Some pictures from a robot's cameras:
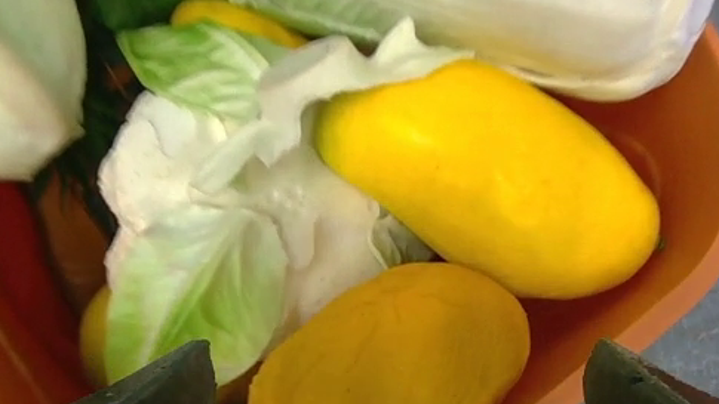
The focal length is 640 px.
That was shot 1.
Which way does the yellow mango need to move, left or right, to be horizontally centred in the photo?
left

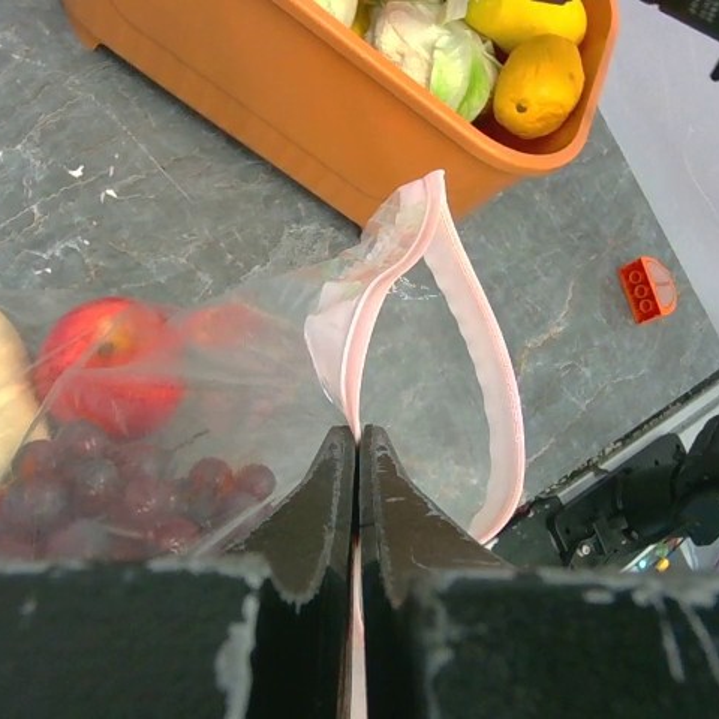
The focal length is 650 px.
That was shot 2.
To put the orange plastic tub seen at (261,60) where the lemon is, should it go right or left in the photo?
right

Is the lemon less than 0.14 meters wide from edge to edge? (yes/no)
yes

